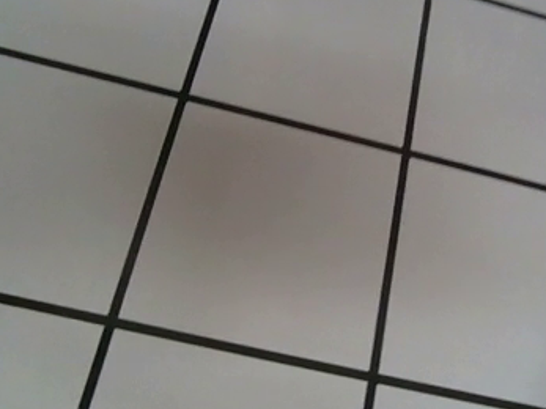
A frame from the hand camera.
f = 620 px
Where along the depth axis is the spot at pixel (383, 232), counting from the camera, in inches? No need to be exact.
10
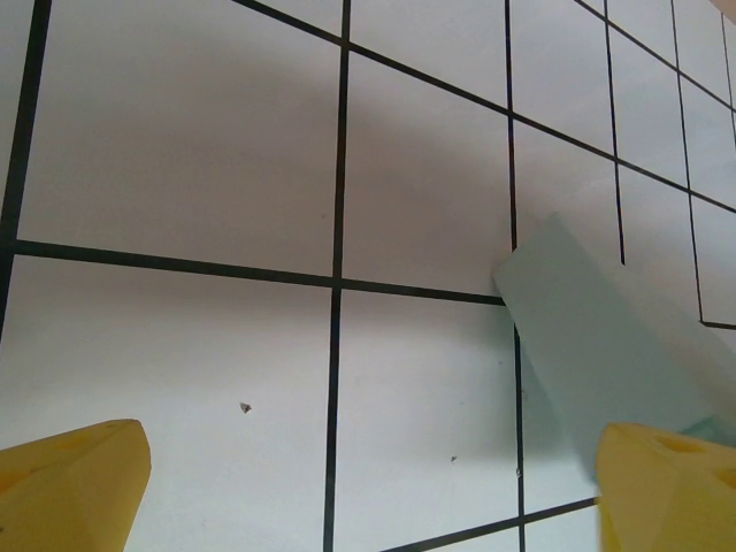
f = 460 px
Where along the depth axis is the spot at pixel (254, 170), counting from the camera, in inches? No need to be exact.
6
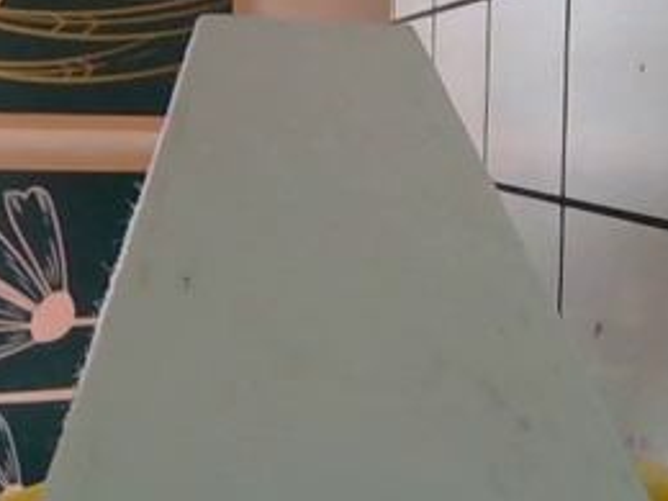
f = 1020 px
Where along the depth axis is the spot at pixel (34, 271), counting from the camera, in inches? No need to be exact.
31
